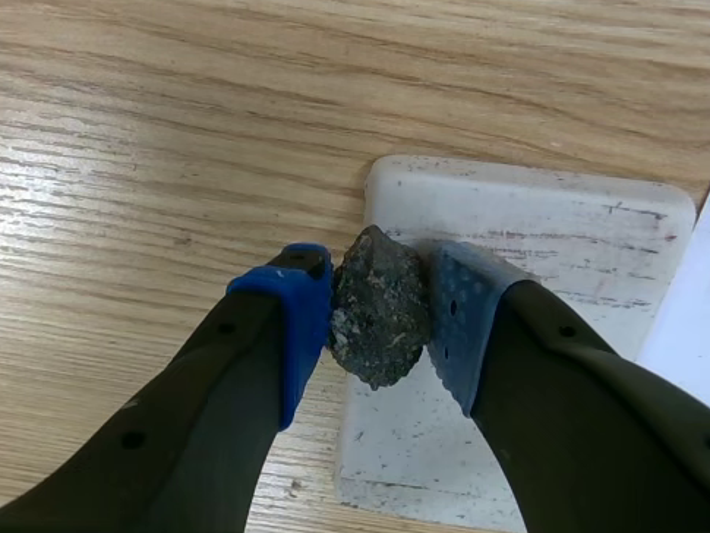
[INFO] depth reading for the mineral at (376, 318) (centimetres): 12.7
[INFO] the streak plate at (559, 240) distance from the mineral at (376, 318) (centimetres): 4.1
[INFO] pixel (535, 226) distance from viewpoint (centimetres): 11.0
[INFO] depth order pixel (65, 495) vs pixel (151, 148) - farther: pixel (151, 148)
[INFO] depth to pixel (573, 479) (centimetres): 9.3
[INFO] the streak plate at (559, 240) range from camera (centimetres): 11.1
